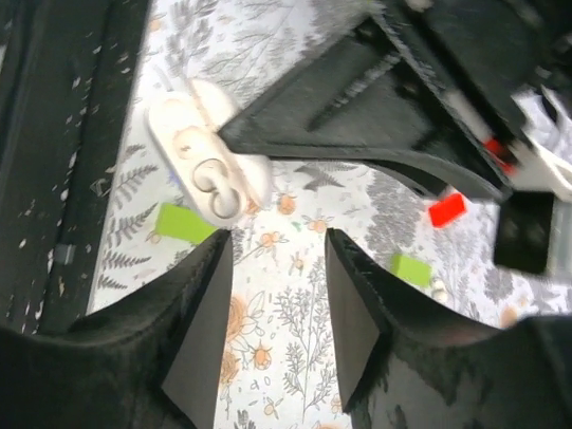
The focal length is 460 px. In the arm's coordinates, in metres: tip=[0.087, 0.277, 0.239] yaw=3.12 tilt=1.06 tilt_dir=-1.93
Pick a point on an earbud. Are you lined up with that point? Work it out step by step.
Earbud: pixel (211, 174)
Spot straight below the gripper: (124, 227)
Gap right in the image ≈ 0.001 m
Gap up in the image ≈ 0.026 m
Image right, in the arm's axes = (cos(yaw), sin(yaw)) = (cos(3.12), sin(3.12)) = (-1.000, 0.022)
Image up, in the arm's axes = (-sin(yaw), cos(yaw)) = (-0.022, -1.000)
Move = gap right × image right + gap up × image up = 0.001 × (-1.000, 0.022) + 0.026 × (-0.022, -1.000) = (-0.002, -0.026) m
Target = tip + move = (0.087, 0.277) + (-0.002, -0.026) = (0.085, 0.251) m
Distance to move = √((-0.002)² + (-0.026)²) = 0.026 m
Lined up (within 0.02 m)? 0.026 ≥ 0.02, so no
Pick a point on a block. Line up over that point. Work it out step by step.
Block: pixel (411, 269)
Spot straight below the gripper: (124, 227)
Gap right in the image ≈ 0.299 m
Gap up in the image ≈ -0.048 m
Image right, in the arm's axes = (cos(yaw), sin(yaw)) = (cos(3.12), sin(3.12)) = (-1.000, 0.022)
Image up, in the arm's axes = (-sin(yaw), cos(yaw)) = (-0.022, -1.000)
Move = gap right × image right + gap up × image up = 0.299 × (-1.000, 0.022) + (-0.048) × (-0.022, -1.000) = (-0.298, 0.055) m
Target = tip + move = (0.087, 0.277) + (-0.298, 0.055) = (-0.211, 0.332) m
Distance to move = √((-0.298)² + 0.055²) = 0.303 m
Lined up before moving (within 0.02 m)? 0.303 ≥ 0.02, so no
